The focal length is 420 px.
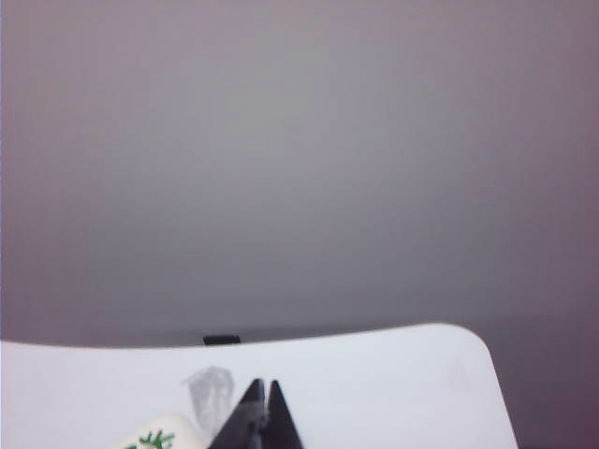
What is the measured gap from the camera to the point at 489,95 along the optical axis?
0.650 m

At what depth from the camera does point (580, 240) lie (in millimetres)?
726

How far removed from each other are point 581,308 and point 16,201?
1156 millimetres

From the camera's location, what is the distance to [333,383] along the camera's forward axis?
17.18 inches

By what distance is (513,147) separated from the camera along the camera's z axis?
26.66 inches

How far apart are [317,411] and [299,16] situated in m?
0.548

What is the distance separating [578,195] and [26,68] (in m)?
0.978

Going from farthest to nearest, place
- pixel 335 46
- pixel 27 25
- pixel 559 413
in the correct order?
pixel 559 413, pixel 27 25, pixel 335 46

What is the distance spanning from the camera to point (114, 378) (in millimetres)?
508

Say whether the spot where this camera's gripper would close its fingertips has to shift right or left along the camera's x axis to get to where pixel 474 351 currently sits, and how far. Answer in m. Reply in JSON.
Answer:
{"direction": "right", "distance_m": 0.185}

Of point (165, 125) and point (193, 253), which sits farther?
point (193, 253)

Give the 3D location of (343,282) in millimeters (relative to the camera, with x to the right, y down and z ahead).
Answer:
(78, 120, 851)

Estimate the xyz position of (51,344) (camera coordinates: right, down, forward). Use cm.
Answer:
(-67.1, 32.1, 112.9)

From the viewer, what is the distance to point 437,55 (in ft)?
2.092

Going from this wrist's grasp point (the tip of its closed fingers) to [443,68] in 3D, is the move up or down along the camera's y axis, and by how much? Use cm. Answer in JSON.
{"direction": "up", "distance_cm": 27.0}

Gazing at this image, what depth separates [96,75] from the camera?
75.0 centimetres

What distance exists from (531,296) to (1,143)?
1072mm

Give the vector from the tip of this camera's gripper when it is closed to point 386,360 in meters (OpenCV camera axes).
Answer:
(0.095, 0.109, 0.357)

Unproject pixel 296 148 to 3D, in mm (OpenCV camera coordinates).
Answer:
(-15, -131, 741)

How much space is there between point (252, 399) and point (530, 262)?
2.574 feet

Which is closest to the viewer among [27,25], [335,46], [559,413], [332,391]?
[332,391]

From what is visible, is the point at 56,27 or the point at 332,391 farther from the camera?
the point at 56,27

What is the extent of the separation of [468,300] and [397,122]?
1.224 feet

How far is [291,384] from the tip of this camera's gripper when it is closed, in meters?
0.375

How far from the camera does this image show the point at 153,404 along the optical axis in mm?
458

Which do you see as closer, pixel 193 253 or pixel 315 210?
pixel 315 210

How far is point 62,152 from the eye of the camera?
0.839 m
